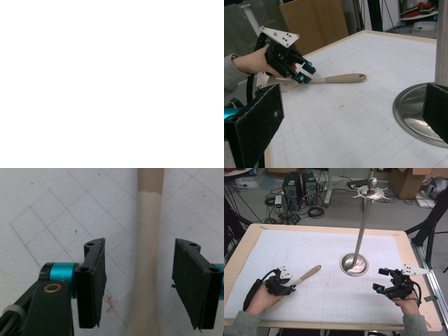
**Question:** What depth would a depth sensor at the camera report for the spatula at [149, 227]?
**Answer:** 12.9 centimeters

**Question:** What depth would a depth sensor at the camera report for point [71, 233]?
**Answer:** 14.0 centimeters

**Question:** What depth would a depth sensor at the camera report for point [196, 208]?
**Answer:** 12.6 centimeters

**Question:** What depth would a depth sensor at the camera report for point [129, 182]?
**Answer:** 14.1 centimeters

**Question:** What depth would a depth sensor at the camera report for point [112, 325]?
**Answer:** 11.9 centimeters

